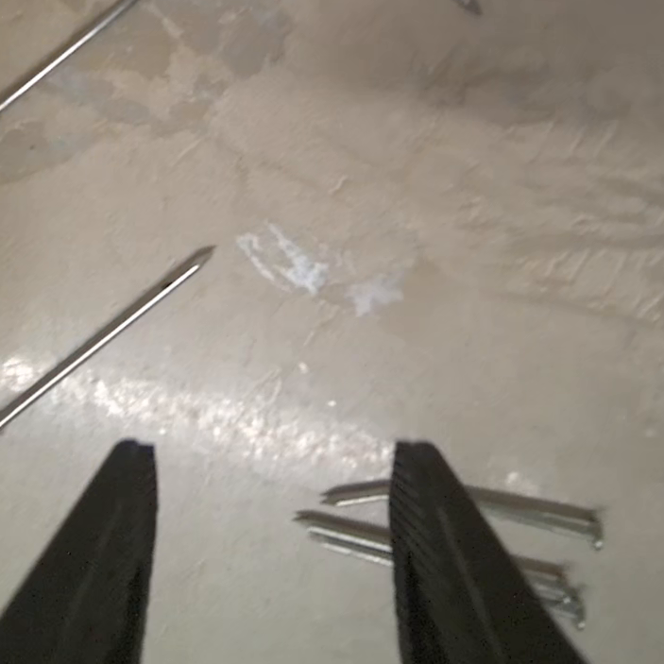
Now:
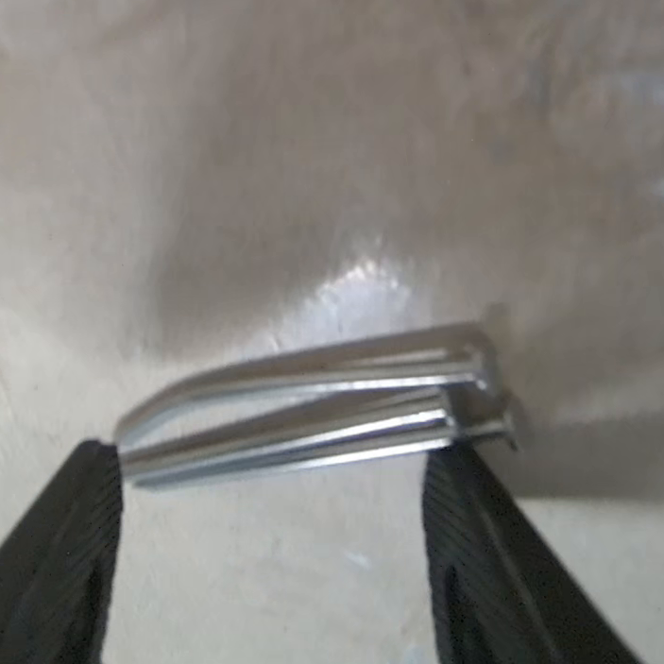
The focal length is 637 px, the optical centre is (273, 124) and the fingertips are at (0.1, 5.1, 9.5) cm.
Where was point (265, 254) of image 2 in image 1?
[509, 431]
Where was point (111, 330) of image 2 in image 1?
[382, 431]
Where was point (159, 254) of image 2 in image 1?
[447, 405]
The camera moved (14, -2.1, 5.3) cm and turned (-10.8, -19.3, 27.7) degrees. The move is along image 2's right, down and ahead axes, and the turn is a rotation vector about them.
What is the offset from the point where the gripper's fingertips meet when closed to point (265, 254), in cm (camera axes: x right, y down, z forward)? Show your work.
Same point in image 1: (509, 431)
Lens distortion: small
Without the rotation = (509, 431) rotated by (10.8, 19.3, -27.7) degrees = (888, 129)
Parallax in x = 888 - 265 = 623 px
Pixels from centre = 888 - 273 = 615 px
Depth = (focal length * move right - pixels from centre * move ahead) / parallax = (637 * 14 - 615 * 5.3) / 623 = (8918 - 3259.5) / 623 = 5658.5 / 623 = 9.1 cm
Right of the camera ~ -0.1 cm
Down from the camera ~ 1.7 cm
From the fingertips = (right, down, depth) - fingertips = (-0.1, 1.7, 9.1) - (0.1, 5.1, 9.5) = (-0.2, -3.4, -0.4) cm
Would the fingertips close on that exact spot? no
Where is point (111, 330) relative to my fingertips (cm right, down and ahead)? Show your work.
Same point in image 1: (382, 431)
Lens distortion: small
Without the rotation = (382, 431) rotated by (10.8, 19.3, -27.7) degrees = (724, 188)
Parallax in x = 724 - 111 = 613 px
Pixels from centre = 724 - 273 = 451 px
Depth = (focal length * move right - pixels from centre * move ahead) / parallax = (637 * 14 - 451 * 5.3) / 613 = (8918 - 2390.3) / 613 = 6527.7 / 613 = 10.6 cm
Right of the camera ~ -2.7 cm
Down from the camera ~ 3.2 cm
From the fingertips = (right, down, depth) - fingertips = (-2.7, 3.2, 10.6) - (0.1, 5.1, 9.5) = (-2.8, -1.9, 1.1) cm
Would the fingertips close on that exact spot? no
